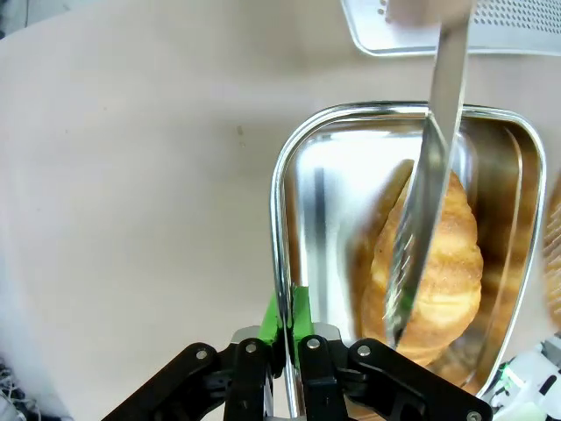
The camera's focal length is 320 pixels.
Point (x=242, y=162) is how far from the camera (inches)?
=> 12.4
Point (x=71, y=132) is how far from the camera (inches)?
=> 11.0
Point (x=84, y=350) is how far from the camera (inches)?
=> 12.8
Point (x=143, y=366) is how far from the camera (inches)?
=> 13.4
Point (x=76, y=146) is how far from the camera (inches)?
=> 11.2
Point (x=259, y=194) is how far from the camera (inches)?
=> 12.8
